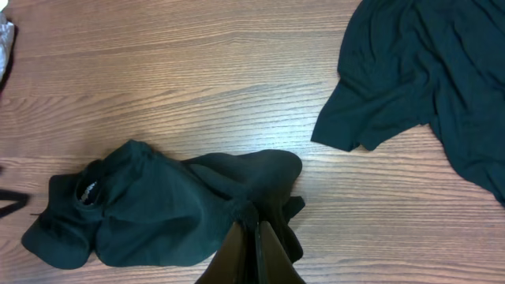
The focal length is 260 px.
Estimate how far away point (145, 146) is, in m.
0.441
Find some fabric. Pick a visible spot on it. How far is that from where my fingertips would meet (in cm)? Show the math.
Where the fingertips would meet: at (249, 234), depth ≈ 9.5 cm
Fabric: at (153, 215), depth ≈ 40.2 cm
Forward = object depth - fingertip depth = 40.2 - 9.5 = 30.7 cm
Right of the fingertips ≈ -15.2 cm
Down from the fingertips ≈ 8.3 cm
Total distance = sqrt(forward^2 + right^2 + down^2) = sqrt(30.7^2 + (-15.2)^2 + 8.3^2) = 35.2 cm
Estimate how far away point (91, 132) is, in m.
0.493
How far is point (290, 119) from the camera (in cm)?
43.2
